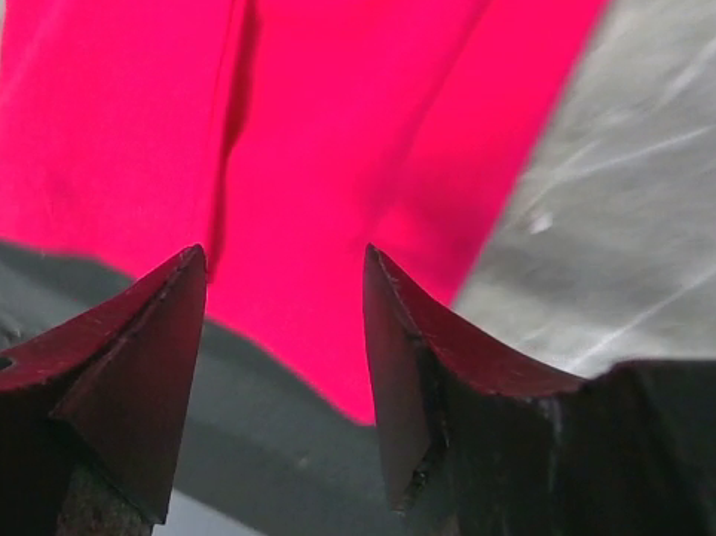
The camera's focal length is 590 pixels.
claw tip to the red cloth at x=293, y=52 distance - 7.7 cm
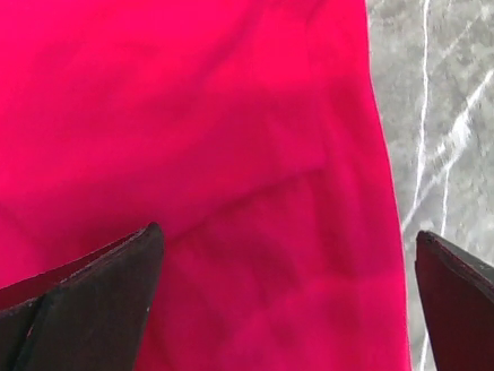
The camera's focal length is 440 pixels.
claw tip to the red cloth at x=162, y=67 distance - 7.4 cm
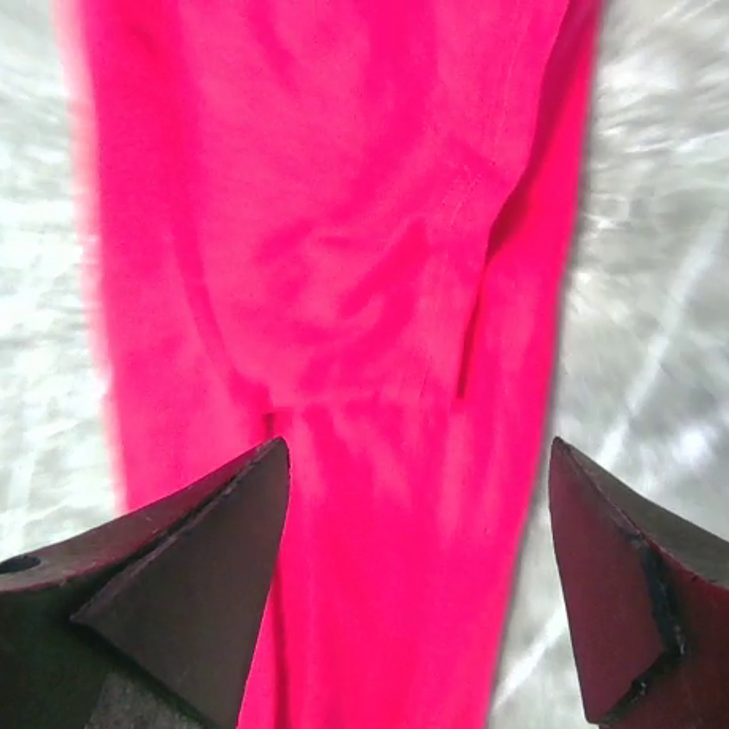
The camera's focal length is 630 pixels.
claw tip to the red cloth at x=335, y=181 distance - 15.1 cm
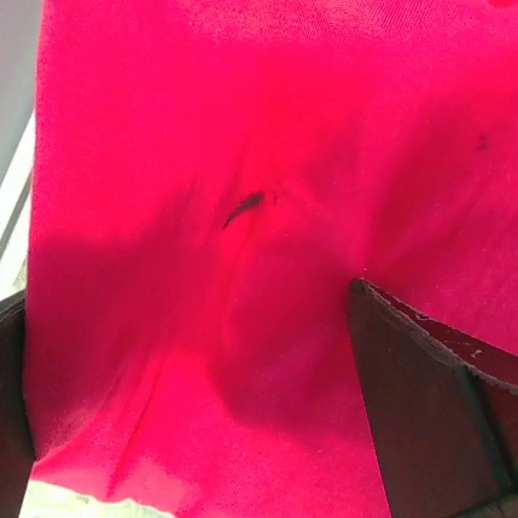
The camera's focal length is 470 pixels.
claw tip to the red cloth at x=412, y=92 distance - 8.3 cm
